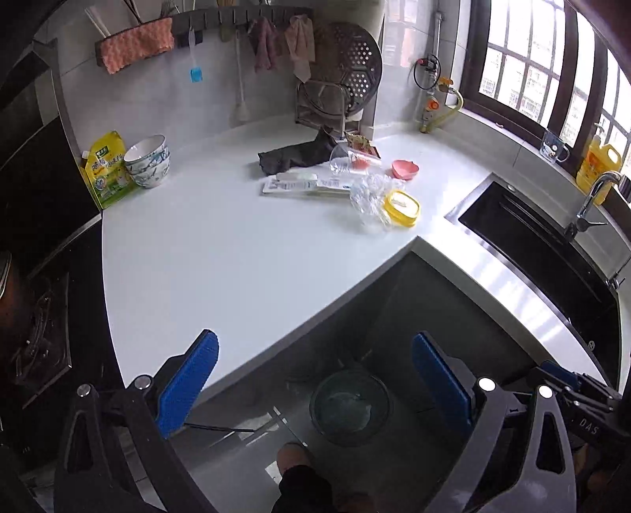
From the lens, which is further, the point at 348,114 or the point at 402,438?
the point at 402,438

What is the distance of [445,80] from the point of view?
0.554 meters

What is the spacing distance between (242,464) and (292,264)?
932 mm

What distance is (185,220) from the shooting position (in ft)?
1.388

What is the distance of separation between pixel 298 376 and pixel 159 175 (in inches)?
28.71

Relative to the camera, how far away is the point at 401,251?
15.92 inches

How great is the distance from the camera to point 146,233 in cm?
40.0

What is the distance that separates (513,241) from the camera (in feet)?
1.521

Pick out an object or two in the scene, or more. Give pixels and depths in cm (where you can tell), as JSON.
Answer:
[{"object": "yellow-lidded tub", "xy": [401, 207], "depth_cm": 43.9}, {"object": "dark bag", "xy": [294, 156], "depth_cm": 54.0}, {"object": "white counter", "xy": [221, 253], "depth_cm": 37.6}, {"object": "dark sink", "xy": [532, 241]}, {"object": "pink dish", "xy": [405, 169], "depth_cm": 54.3}, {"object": "yellow-green pouch", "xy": [105, 170]}]

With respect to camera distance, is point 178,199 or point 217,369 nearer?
point 217,369

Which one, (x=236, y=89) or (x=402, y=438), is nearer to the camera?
(x=236, y=89)

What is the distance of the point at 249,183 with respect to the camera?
0.498 meters

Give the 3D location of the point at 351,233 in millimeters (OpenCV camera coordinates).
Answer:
(62, -54, 413)

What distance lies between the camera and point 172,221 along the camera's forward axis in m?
0.421

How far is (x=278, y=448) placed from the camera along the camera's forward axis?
772 mm

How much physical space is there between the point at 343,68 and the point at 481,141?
1.744 ft

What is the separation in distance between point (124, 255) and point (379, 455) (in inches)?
43.83

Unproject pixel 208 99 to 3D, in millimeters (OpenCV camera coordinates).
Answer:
(-297, -459, 509)
